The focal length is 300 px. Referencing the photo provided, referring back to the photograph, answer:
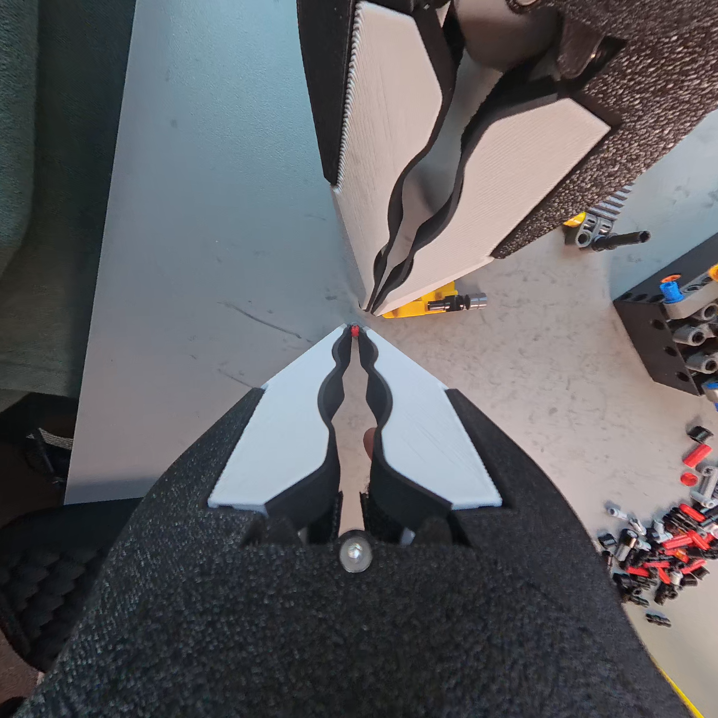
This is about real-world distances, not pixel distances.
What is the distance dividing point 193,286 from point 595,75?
0.538 feet

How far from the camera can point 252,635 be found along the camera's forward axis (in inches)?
1.68

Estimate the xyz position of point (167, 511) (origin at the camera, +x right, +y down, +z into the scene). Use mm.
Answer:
(-39, 31, 62)

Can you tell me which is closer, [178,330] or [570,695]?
[570,695]

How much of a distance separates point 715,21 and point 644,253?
0.431 ft

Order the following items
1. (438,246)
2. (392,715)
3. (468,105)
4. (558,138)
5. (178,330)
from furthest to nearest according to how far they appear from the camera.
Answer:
(178,330)
(468,105)
(438,246)
(558,138)
(392,715)

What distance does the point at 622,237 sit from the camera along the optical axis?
0.130m

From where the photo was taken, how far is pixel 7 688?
45.55 inches

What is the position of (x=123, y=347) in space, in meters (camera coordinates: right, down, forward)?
(-0.126, -0.006, 0.162)

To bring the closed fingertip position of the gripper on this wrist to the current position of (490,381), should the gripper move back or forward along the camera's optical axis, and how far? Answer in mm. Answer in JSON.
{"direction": "forward", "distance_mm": 19}

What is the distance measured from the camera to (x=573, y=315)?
0.531ft

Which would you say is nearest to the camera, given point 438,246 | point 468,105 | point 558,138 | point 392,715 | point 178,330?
point 392,715

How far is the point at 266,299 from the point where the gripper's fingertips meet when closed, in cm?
5.1

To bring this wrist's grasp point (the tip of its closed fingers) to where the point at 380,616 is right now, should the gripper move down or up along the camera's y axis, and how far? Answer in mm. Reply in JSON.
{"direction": "down", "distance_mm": 52}

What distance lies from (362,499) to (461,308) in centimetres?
13.0

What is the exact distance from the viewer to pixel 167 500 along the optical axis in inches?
2.50

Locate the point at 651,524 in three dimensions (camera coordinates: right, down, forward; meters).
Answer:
(0.193, 0.109, 0.199)

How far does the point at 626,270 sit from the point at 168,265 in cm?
23.5

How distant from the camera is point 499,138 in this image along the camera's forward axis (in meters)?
0.075

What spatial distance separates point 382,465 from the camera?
72 millimetres

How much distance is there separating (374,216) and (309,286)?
63 mm

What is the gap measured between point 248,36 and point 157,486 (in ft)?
0.578

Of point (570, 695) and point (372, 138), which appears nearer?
point (570, 695)

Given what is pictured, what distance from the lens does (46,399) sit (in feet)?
0.723

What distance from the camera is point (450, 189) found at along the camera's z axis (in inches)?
5.71

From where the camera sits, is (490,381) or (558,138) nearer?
(558,138)

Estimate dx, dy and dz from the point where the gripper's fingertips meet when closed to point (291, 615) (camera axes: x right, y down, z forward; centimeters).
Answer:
(-1.0, 5.2, -10.8)
